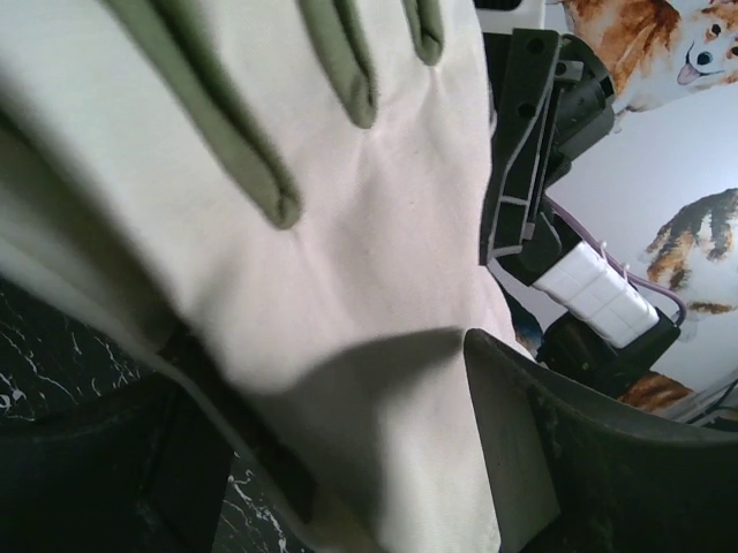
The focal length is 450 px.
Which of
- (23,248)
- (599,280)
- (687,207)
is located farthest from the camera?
(687,207)

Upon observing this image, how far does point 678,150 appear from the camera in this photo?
0.76 meters

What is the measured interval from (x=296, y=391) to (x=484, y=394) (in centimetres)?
5.7

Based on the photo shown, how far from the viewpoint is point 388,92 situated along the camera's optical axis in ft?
0.38

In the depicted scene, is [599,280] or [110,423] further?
[599,280]

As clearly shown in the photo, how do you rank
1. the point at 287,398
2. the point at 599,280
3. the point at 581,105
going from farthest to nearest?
the point at 599,280 → the point at 581,105 → the point at 287,398

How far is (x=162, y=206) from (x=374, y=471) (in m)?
0.08

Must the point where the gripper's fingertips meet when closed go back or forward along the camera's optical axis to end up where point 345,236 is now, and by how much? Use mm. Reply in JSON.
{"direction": "back", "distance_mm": 39}

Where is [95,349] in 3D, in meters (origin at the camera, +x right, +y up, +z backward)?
(-0.285, -0.074, -0.482)

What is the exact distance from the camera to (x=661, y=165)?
76.5cm

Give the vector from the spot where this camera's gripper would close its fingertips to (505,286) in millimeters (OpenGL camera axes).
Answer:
(279, 8, -714)

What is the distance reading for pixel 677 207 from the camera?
76.9cm

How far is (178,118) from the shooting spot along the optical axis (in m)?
0.08

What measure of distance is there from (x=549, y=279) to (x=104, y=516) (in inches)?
14.33

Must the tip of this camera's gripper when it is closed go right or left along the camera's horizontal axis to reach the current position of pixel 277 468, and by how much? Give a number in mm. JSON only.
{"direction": "left", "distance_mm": 17}

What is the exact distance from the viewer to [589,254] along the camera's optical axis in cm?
36.8

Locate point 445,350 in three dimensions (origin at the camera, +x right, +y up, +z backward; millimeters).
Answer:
(26, -21, -137)

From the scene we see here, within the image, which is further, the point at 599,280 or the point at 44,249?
the point at 599,280

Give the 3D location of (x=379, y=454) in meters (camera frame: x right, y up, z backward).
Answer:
(0.005, -0.044, -0.115)

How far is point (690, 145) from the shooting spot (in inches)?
29.59

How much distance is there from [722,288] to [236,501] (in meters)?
0.85

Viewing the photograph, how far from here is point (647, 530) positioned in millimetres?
59

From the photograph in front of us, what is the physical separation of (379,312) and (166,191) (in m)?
0.06

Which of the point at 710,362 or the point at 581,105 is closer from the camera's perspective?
the point at 581,105

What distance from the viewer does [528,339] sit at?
830 millimetres

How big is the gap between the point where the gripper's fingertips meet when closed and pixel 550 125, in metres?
0.15

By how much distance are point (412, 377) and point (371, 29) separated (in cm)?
9.0
